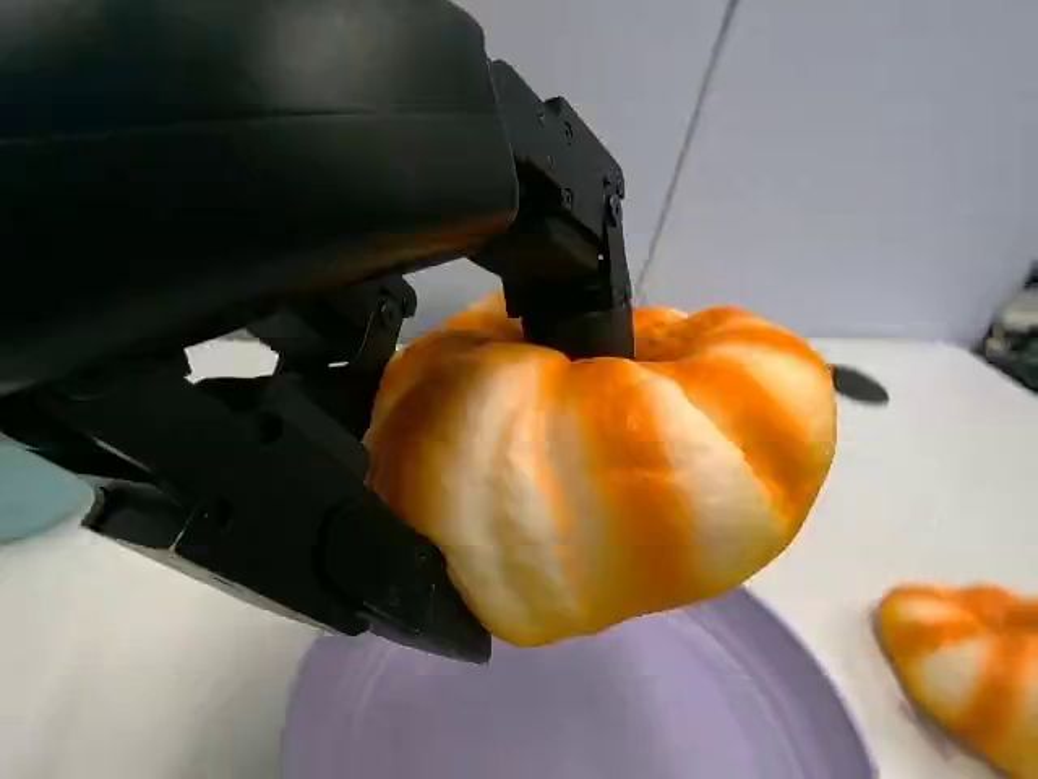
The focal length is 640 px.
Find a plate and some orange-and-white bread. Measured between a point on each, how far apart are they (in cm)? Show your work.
Plate: at (701, 690), depth ~ 25.8 cm
Orange-and-white bread: at (960, 648), depth ~ 25.9 cm
Difference in the image plane ~ 10.9 cm
Depth difference = 25.9 - 25.8 = 0.1 cm
Total distance = sqrt(difference in the image plane**2 + depth difference**2) = sqrt(10.9**2 + 0.1**2) = 10.9 cm
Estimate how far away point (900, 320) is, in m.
0.589
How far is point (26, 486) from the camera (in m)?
0.257
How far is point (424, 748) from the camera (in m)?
0.221
